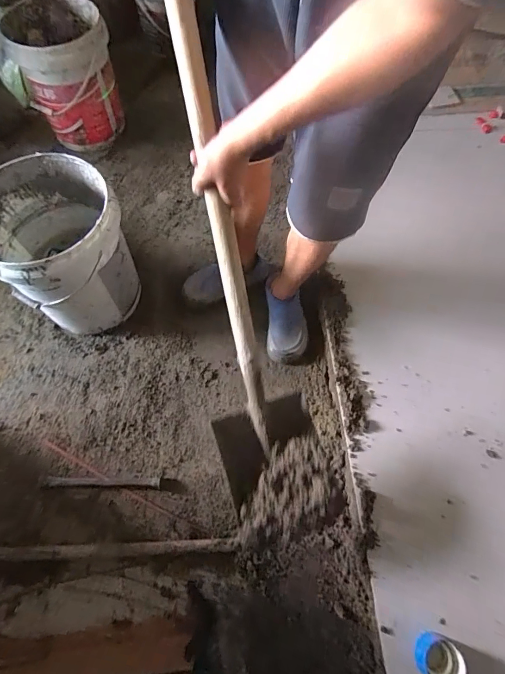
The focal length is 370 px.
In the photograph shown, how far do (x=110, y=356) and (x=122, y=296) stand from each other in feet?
0.56

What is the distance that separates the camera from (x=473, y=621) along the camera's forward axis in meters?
0.75

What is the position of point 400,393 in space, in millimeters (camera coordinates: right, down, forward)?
(353, 134, 913)

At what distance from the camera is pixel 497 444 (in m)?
0.86

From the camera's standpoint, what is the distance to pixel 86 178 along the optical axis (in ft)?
2.74

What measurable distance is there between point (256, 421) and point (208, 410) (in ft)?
0.82

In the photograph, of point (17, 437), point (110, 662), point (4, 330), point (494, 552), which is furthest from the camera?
point (4, 330)

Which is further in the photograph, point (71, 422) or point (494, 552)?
point (71, 422)

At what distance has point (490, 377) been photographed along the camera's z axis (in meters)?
1.02

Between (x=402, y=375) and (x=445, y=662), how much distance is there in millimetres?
542

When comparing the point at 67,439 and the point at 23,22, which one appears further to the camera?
the point at 23,22

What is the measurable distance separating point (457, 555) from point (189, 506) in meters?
0.57

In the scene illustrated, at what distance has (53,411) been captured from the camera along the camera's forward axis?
0.93 meters

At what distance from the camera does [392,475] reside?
2.767 ft

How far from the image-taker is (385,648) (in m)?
0.74

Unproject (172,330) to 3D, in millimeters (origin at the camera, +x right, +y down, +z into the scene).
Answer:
(-228, -20, 1032)

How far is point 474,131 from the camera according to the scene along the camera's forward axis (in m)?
1.30

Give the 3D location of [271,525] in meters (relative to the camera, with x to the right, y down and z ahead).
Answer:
(0.033, 0.343, 0.692)

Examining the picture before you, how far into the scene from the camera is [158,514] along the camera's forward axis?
0.85 metres

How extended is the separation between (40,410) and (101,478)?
0.24 metres

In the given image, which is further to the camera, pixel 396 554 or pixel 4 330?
pixel 4 330

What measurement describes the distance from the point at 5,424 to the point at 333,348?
843mm

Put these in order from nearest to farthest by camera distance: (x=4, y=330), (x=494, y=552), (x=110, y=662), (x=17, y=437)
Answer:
(x=110, y=662) → (x=494, y=552) → (x=17, y=437) → (x=4, y=330)
